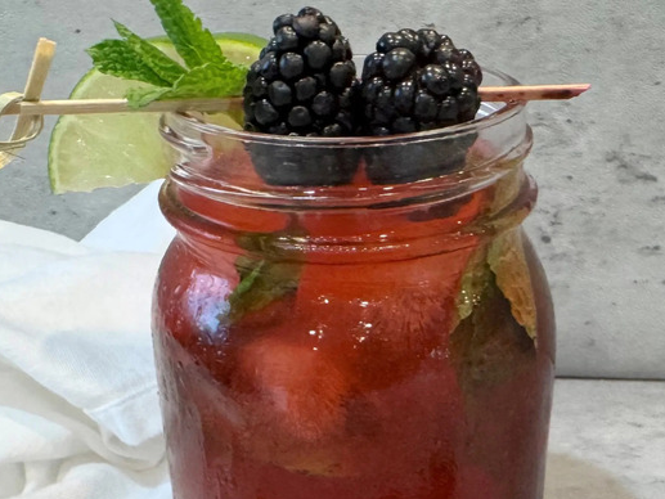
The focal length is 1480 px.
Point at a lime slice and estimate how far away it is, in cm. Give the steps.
Pixel: (124, 131)
Endpoints: (49, 180), (263, 39)
Size in pixels = sqrt((263 - 49)^2 + (180 - 39)^2) = 256 px
Actual size ≈ 5.8 cm
Depth = focal length * actual size / size in pixels = 1480 * 5.8 / 256 = 33.5 cm
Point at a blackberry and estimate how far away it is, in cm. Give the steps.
Pixel: (302, 99)
Endpoints: (300, 184), (308, 7)
Size in pixels = sqrt((308 - 300)^2 + (184 - 7)^2) = 177 px
Actual size ≈ 3.3 cm
Depth = focal length * actual size / size in pixels = 1480 * 3.3 / 177 = 27.6 cm
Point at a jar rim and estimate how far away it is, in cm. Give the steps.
Pixel: (351, 142)
Endpoints: (166, 139), (521, 113)
Size in pixels = sqrt((521 - 166)^2 + (139 - 113)^2) = 356 px
Actual size ≈ 6.8 cm
Depth = focal length * actual size / size in pixels = 1480 * 6.8 / 356 = 28.3 cm
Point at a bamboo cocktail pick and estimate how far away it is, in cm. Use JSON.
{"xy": [118, 106], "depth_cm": 28.6}
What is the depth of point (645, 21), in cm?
40.7
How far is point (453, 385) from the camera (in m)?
0.29
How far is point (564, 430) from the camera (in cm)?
43.3
